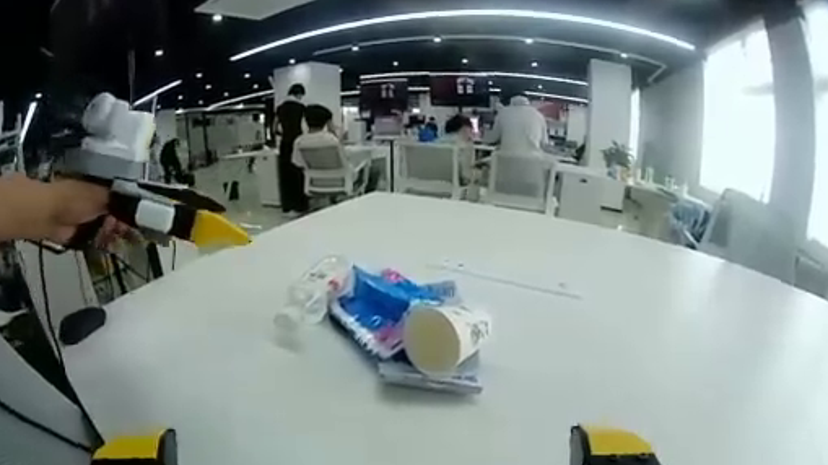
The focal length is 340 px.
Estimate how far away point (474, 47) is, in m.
4.71
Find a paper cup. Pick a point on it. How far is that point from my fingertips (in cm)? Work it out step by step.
Where the fingertips would meet: at (399, 425), depth ≈ 12.8 cm
Paper cup: at (441, 334), depth ≈ 32.0 cm
Forward = object depth - fingertip depth = 32.0 - 12.8 = 19.2 cm
Right of the fingertips ≈ 5.6 cm
Down from the fingertips ≈ -0.9 cm
Straight-line distance = sqrt(forward^2 + right^2 + down^2) = sqrt(19.2^2 + 5.6^2 + (-0.9)^2) = 20.0 cm
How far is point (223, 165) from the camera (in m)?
5.03
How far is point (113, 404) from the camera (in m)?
0.30
